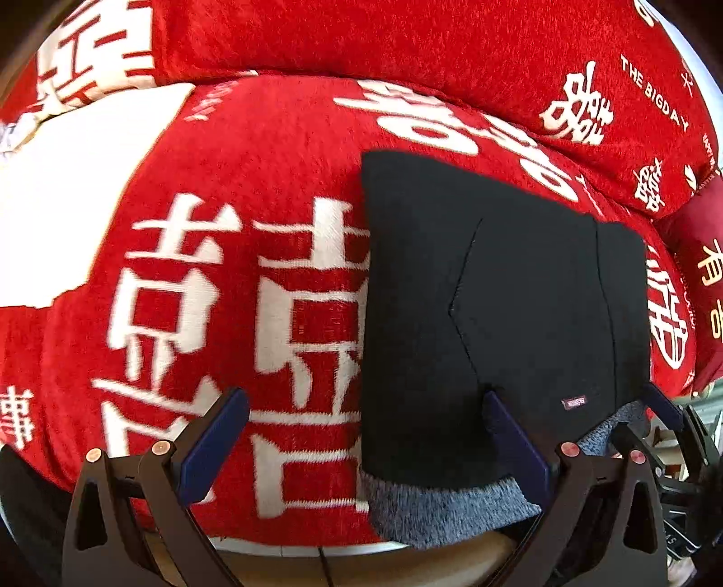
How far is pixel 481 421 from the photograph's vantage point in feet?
0.318

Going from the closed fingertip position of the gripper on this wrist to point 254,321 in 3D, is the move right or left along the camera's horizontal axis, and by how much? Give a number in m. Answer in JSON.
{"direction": "left", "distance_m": 0.061}

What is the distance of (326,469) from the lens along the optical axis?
5.38 inches

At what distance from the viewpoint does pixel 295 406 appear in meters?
0.141

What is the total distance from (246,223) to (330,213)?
0.058m

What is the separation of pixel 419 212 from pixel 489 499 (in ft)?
0.435

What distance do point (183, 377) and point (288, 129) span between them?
0.744 ft

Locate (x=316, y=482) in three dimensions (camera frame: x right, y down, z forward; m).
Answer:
(-0.026, 0.098, 0.134)

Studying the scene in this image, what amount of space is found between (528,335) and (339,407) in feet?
0.339

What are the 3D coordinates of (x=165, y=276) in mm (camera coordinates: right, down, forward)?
(-125, -20, 143)

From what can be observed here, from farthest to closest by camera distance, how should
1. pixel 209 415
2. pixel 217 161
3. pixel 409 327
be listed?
pixel 217 161, pixel 409 327, pixel 209 415

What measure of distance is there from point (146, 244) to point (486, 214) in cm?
21.6

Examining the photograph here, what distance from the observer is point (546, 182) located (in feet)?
0.962

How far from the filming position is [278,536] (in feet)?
0.388

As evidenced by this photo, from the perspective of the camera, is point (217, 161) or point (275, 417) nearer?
point (275, 417)

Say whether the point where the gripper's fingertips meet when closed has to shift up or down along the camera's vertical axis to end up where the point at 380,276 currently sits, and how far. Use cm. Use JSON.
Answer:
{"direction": "up", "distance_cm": 4.8}

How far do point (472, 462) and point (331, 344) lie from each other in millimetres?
95

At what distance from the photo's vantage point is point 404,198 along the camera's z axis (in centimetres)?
12.6

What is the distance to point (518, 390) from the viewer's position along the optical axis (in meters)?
0.105

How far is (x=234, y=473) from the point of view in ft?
0.407

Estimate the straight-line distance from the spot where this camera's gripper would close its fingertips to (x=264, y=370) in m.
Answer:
0.054

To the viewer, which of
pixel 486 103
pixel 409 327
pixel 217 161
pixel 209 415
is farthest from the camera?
pixel 486 103

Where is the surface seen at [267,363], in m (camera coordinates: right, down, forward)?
(-0.052, 0.030, 0.143)

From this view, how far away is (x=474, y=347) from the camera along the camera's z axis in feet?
0.347

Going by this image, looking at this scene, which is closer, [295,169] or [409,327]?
[409,327]

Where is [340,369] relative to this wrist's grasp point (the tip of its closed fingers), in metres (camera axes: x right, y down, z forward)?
(-0.012, -0.001, 0.019)

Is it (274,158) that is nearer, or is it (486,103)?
(274,158)
